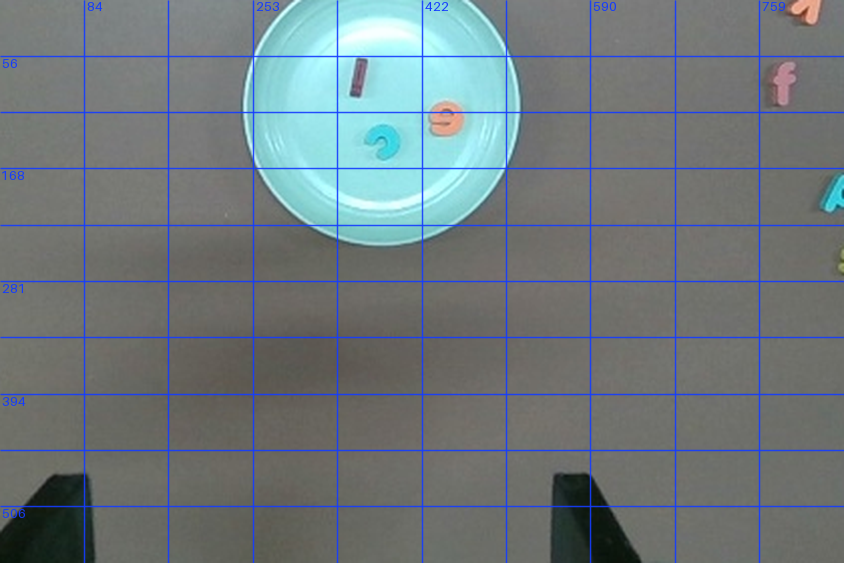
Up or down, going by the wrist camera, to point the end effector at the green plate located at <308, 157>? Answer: up
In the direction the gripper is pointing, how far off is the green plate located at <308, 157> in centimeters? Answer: 42.0 centimeters
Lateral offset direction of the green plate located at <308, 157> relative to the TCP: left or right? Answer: left
